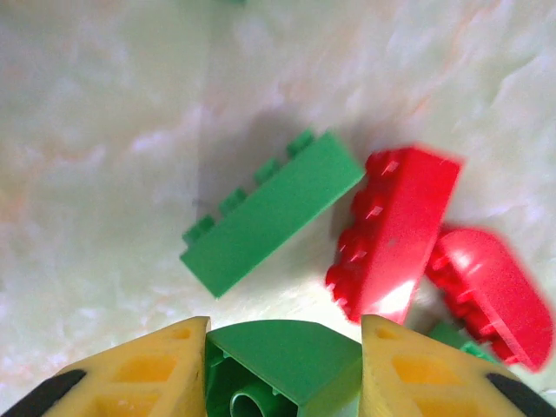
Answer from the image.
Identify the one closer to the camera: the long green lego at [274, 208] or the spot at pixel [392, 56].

the long green lego at [274, 208]

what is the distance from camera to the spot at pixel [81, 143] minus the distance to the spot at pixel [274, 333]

1.9 in

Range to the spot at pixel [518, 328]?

4.8 in

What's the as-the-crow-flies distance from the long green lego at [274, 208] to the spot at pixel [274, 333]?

1.5 in

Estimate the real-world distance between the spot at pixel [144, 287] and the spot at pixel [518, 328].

5.6 in

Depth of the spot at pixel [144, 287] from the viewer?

5.5 in

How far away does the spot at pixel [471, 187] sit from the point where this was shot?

5.7 in

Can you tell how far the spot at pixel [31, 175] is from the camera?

5.2 in

